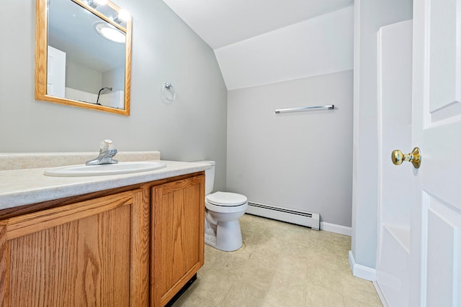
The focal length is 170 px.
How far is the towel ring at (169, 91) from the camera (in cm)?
159.0
